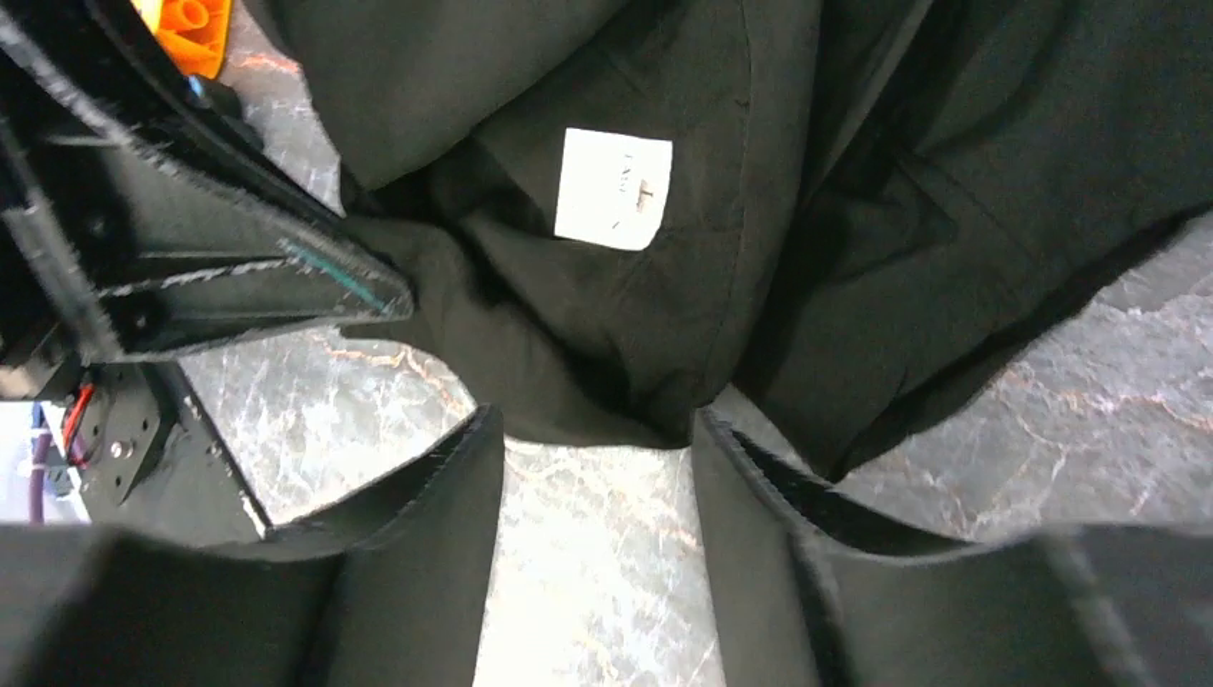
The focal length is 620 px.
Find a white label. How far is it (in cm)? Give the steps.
Location: (612, 196)
Edge pixels: (606, 244), (620, 135)
Size in the image = sqrt((620 - 606)^2 + (244 - 135)^2) = 110 px
Actual size: about 2.8 cm
Distance from the camera = focal length * actual size / size in the image = 620 * 2.8 / 110 = 15.8 cm
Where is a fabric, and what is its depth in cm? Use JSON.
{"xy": [946, 150], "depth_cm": 13.0}
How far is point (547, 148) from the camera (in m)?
0.166
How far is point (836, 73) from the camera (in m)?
0.134
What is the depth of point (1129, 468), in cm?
12.8
